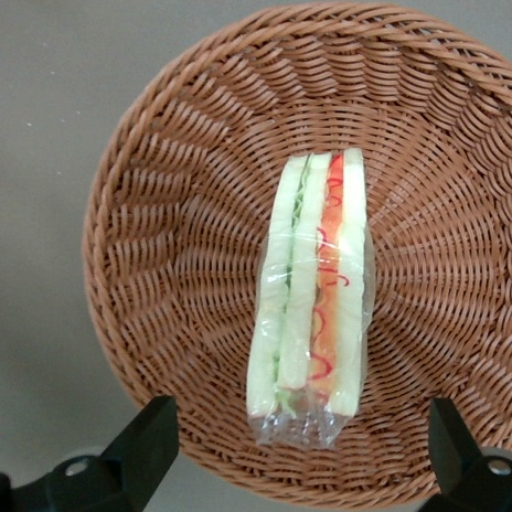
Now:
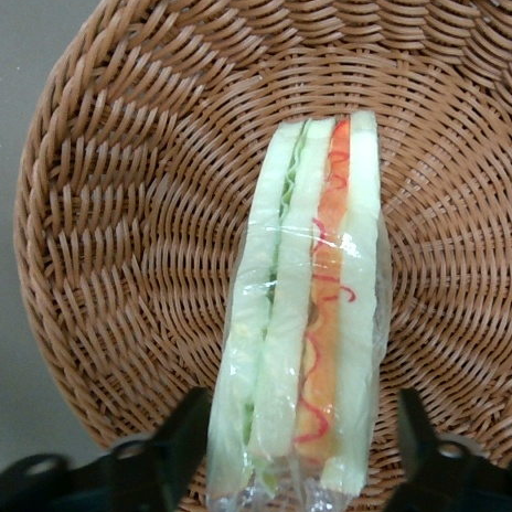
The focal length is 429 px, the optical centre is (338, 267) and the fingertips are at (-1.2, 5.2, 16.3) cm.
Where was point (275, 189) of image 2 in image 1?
[288, 206]
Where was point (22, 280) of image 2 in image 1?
[87, 278]
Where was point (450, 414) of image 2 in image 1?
[426, 387]
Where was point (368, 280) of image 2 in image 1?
[358, 271]
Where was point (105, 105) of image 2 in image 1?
[157, 143]
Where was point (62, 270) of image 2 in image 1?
[117, 271]
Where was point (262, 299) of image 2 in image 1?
[282, 285]
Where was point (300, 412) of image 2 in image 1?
[312, 360]
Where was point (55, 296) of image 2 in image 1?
[111, 291]
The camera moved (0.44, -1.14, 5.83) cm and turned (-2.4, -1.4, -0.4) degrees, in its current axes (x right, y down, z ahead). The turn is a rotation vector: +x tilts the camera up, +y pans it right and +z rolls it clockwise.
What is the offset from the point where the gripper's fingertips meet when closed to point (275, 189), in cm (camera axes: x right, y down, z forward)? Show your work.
Match in image 1: (288, 206)
Lens distortion: small
Corrected for the turn = (288, 206) rotated by (2.4, 1.4, 0.4) degrees = (299, 187)
Shift in x = 299 − 275 = 24 px
Pixels from centre = 299 − 338 = -39 px
Depth = (focal length × move right − pixels from centre × move ahead) / shift = (429 × 0.44 − (-39) × 5.83) / 24 = (188.76 − (-227.37)) / 24 = 416.13 / 24 = 17.3 cm
Right of the camera = (x − centre x) × depth / focal length = (275 − 338) × 17.3 / 429 = -2.5 cm
Down from the camera = (y − centre y) × depth / focal length = (189 − 267) × 17.3 / 429 = -3.1 cm
From the fingertips = (right, down, depth) − fingertips = (-2.5, -3.1, 17.3) − (-1.2, 5.2, 16.3) = (-1.3, -8.3, 1.0) cm
Between the fingers? no
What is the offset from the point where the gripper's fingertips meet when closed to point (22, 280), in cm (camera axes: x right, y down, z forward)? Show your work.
Match in image 1: (87, 278)
Lens distortion: small
Corrected for the turn = (87, 278) rotated by (2.4, 1.4, 0.4) degrees = (101, 258)
Shift in x = 101 − 22 = 79 px
Pixels from centre = 101 − 338 = -237 px
Depth = (focal length × move right − pixels from centre × move ahead) / shift = (429 × 0.44 − (-237) × 5.83) / 79 = (188.76 − (-1381.71)) / 79 = 1570.47 / 79 = 19.9 cm
Right of the camera = (x − centre x) × depth / focal length = (22 − 338) × 19.9 / 429 = -14.7 cm
Down from the camera = (y − centre y) × depth / focal length = (280 − 267) × 19.9 / 429 = 0.6 cm
From the fingertips = (right, down, depth) − fingertips = (-14.7, 0.6, 19.9) − (-1.2, 5.2, 16.3) = (-13.5, -4.6, 3.6) cm
Between the fingers? no
